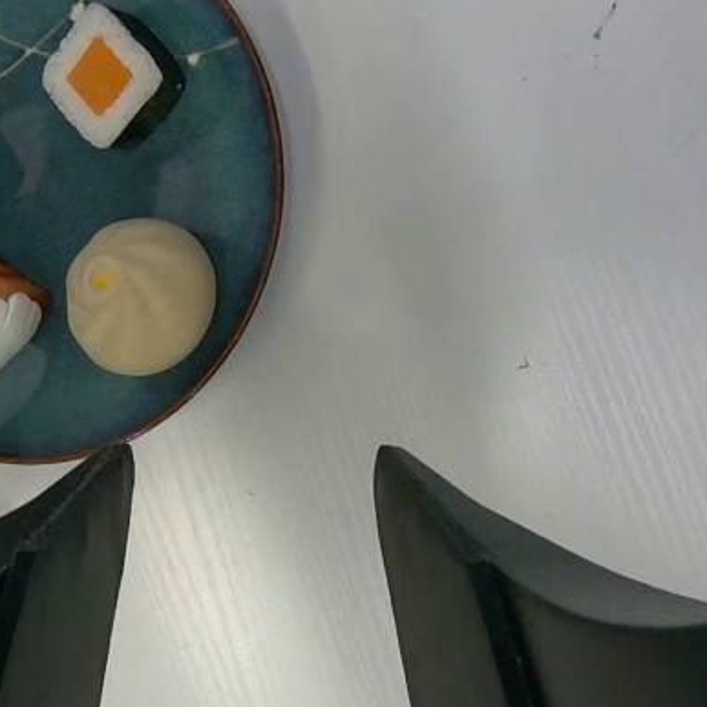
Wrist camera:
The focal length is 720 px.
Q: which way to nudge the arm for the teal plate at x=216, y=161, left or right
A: Looks like left.
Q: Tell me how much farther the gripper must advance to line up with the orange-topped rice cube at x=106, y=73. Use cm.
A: 16.8 centimetres in the pointing direction.
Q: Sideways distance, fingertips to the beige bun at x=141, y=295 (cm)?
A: 3.8 centimetres left, roughly.
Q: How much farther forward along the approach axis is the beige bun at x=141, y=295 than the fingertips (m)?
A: Approx. 0.097 metres.
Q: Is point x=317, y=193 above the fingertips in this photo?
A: Yes.
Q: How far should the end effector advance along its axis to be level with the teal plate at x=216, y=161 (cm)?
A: About 15.3 centimetres, forward only.
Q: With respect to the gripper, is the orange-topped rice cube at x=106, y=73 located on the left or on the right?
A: Left, no doubt.
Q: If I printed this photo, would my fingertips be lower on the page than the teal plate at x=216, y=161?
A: Yes.
